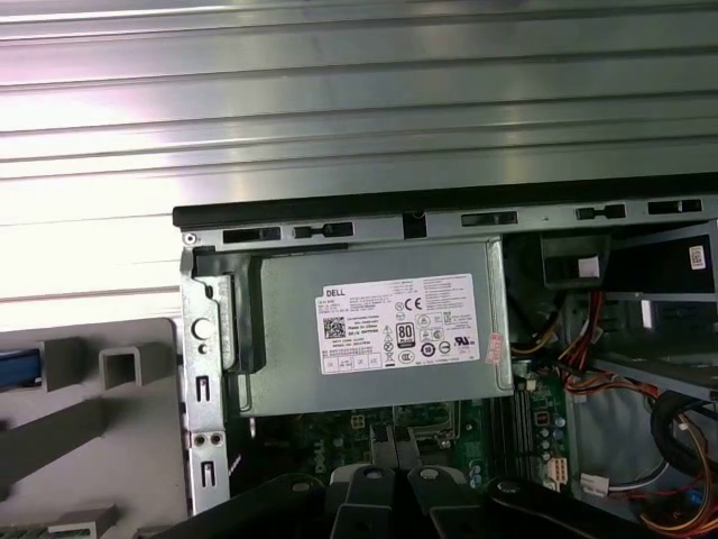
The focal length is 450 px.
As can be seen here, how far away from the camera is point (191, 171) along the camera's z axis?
375 mm

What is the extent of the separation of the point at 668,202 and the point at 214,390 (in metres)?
0.232

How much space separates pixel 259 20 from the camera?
381 mm

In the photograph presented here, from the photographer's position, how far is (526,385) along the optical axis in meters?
0.347

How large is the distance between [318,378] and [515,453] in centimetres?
21.7

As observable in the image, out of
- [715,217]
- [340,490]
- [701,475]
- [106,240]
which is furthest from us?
[106,240]

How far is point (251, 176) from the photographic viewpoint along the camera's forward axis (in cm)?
37.6

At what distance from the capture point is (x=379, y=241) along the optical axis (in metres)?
0.211

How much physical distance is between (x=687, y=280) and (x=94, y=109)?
0.452 metres

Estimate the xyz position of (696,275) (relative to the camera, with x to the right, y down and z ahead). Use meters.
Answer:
(0.181, 0.000, 0.236)

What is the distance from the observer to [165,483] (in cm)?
36.0

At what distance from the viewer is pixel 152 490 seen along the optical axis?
359mm

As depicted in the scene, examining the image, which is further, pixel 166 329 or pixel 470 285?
pixel 166 329

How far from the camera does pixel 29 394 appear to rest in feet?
1.169

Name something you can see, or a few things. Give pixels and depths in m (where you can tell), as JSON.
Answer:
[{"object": "grey fixture", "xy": [102, 387]}, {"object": "white sticker", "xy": [370, 326], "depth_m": 0.216}]

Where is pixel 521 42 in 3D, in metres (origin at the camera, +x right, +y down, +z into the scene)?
(0.143, -0.205, 0.387)

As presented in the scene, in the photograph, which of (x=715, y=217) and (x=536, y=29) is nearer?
(x=715, y=217)

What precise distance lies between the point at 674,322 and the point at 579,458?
138mm
